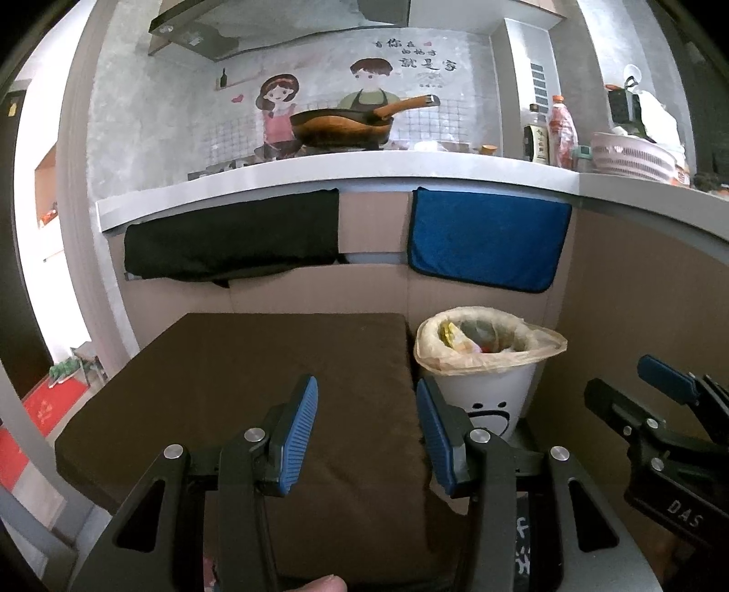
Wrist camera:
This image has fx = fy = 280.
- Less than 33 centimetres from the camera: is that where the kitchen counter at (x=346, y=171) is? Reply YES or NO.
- NO
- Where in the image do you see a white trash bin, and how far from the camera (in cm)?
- (x=495, y=401), 40.9 centimetres
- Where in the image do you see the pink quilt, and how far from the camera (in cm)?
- This image doesn't seem to have a pink quilt in it.
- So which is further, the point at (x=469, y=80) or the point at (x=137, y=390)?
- I'd go with the point at (x=469, y=80).
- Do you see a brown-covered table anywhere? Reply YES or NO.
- YES
